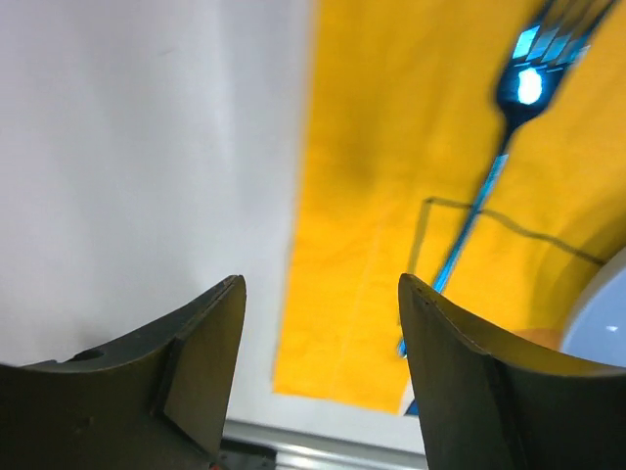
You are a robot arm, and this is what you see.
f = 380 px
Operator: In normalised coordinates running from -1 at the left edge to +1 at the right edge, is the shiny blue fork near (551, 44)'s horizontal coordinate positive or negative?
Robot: positive
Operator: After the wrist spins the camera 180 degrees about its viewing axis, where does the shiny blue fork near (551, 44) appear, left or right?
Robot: left
